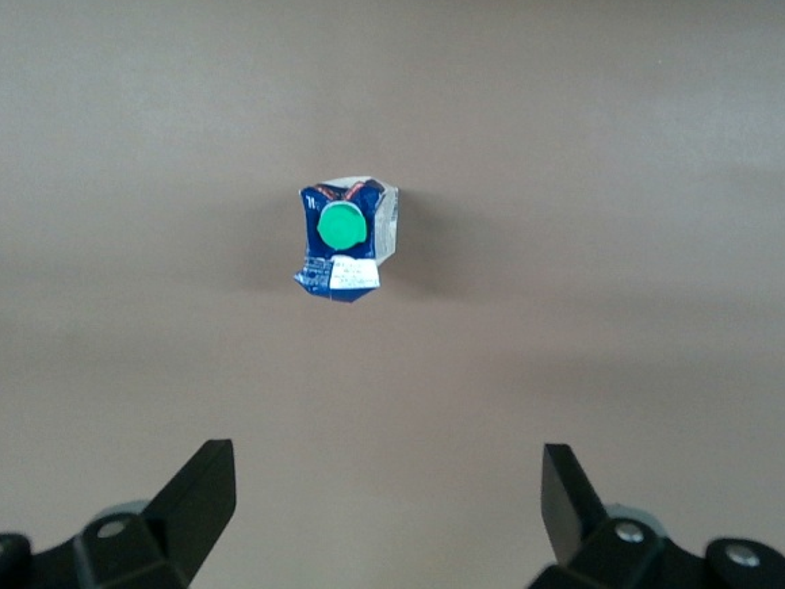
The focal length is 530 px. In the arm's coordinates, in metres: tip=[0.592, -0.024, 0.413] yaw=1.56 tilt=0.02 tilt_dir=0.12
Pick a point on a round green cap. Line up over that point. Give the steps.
Round green cap: pixel (341, 229)
Going straight down, the gripper lands at: (413, 268)
Gap right in the picture: about -0.048 m
Gap up in the picture: about 0.055 m
Picture right, in the arm's axes = (cos(yaw), sin(yaw)) = (cos(1.56), sin(1.56)) = (0.011, 1.000)
Picture up, in the arm's axes = (-sin(yaw), cos(yaw)) = (-1.000, 0.011)
Move = gap right * picture right + gap up * picture up = -0.048 * (0.011, 1.000) + 0.055 * (-1.000, 0.011) = (-0.056, -0.047) m
Goal = tip + move = (0.592, -0.024) + (-0.056, -0.047) = (0.536, -0.071) m
Length of the move = sqrt((-0.056)^2 + (-0.047)^2) = 0.073 m
Lined up already (within 0.02 m)? 0.073 >= 0.02, so no
